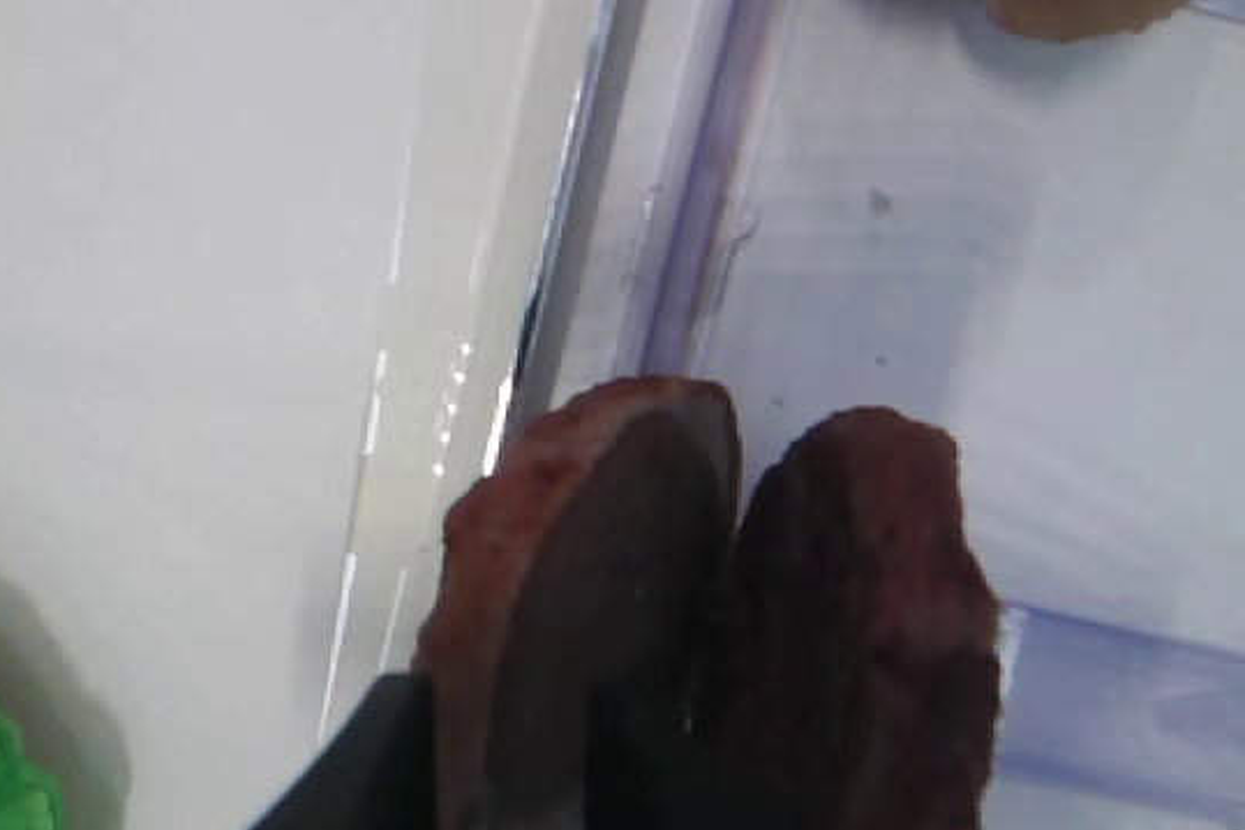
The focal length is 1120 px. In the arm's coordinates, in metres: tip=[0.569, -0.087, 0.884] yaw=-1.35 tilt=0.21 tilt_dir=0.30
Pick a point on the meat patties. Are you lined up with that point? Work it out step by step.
Meat patties: at (580, 648)
Going straight down, the gripper lands at: (509, 720)
Error right in the image ≈ 0.009 m
Error up in the image ≈ 0.005 m
Image right, in the arm's axes = (cos(yaw), sin(yaw)) = (cos(-1.35), sin(-1.35)) = (0.219, -0.976)
Image up, in the arm's axes = (-sin(yaw), cos(yaw)) = (0.976, 0.219)
Move = error right · image right + error up · image up = 0.009 · (0.219, -0.976) + 0.005 · (0.976, 0.219) = (0.007, -0.008) m
Goal = tip + move = (0.569, -0.087) + (0.007, -0.008) = (0.576, -0.095) m
Distance to move = √(0.007² + (-0.008)²) = 0.011 m
Lined up (within 0.02 m)? 0.011 < 0.02, so yes
